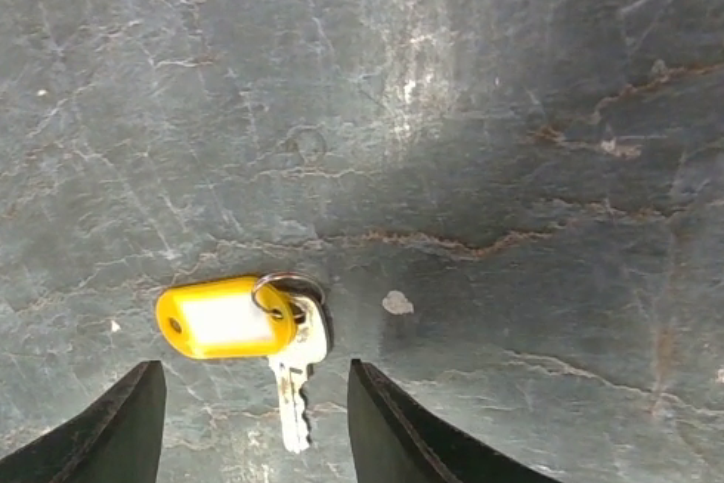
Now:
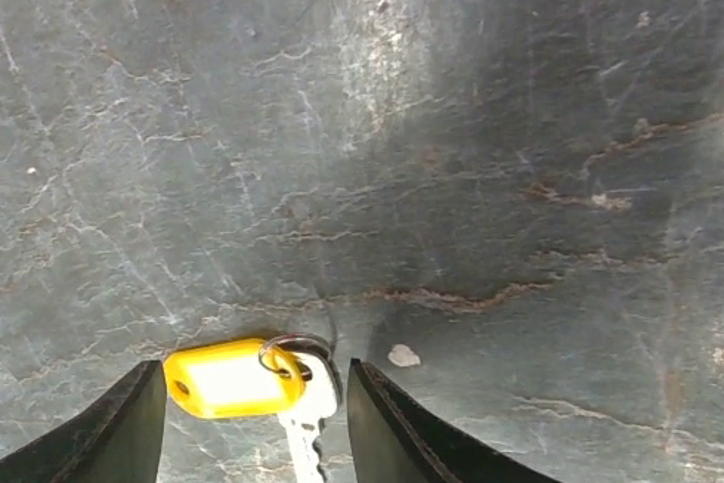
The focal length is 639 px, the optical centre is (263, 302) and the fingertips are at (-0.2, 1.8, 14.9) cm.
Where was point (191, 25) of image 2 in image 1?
out of view
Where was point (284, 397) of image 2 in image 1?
[275, 339]
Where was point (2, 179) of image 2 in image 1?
[12, 100]
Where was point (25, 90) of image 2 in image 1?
[41, 8]
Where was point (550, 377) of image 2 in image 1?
[542, 332]
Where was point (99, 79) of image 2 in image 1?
out of view
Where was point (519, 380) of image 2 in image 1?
[511, 333]
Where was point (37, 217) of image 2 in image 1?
[44, 142]
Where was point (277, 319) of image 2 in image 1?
[273, 258]
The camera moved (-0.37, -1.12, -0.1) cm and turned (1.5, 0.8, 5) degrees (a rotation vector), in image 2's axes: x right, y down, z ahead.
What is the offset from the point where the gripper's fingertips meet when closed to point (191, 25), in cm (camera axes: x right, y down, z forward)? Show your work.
In image 1: out of view, so can't triangulate
Depth ~ 13.4 cm
Right of the camera = (x - centre x) * depth / focal length = (191 - 263) * 13.4 / 639 = -1.5 cm
Down from the camera = (y - centre y) * depth / focal length = (25 - 302) * 13.4 / 639 = -5.8 cm
From the fingertips = (right, down, depth) - fingertips = (-1.5, -5.8, 13.4) - (-0.2, 1.8, 14.9) = (-1.3, -7.6, -1.5) cm
Would the fingertips close on that exact spot? no
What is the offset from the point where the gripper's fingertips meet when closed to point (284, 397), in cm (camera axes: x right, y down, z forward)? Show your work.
In image 1: (275, 339)
Lens distortion: small
Without the rotation = (275, 339) rotated by (-1.5, -0.8, -5) degrees = (270, 355)
Parallax in y = 355 - 397 = -42 px
Pixels from centre = 355 - 302 = 53 px
Depth = (focal length * move down - pixels from centre * move ahead) / parallax = (639 * (-1.12) - 53 * (-0.1)) / (-42) = (-715.68 - (-5.3)) / (-42) = -710.38 / (-42) = 16.9 cm
Right of the camera = (x - centre x) * depth / focal length = (284 - 263) * 16.9 / 639 = 0.6 cm
Down from the camera = (y - centre y) * depth / focal length = (397 - 302) * 16.9 / 639 = 2.5 cm
From the fingertips = (right, down, depth) - fingertips = (0.6, 2.5, 16.9) - (-0.2, 1.8, 14.9) = (0.8, 0.7, 2.0) cm
Would the fingertips close on that exact spot? no
